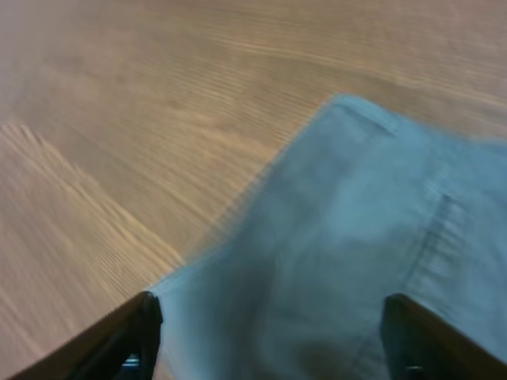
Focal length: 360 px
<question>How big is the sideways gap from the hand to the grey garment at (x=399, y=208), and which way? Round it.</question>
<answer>right: 9 cm</answer>
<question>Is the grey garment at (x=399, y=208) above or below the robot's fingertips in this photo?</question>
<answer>above</answer>
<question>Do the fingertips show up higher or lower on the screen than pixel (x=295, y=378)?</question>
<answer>higher</answer>
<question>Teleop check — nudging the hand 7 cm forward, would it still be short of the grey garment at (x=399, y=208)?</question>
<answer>yes</answer>
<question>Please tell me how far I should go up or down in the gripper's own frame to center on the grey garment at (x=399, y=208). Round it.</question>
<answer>down: 4 cm</answer>
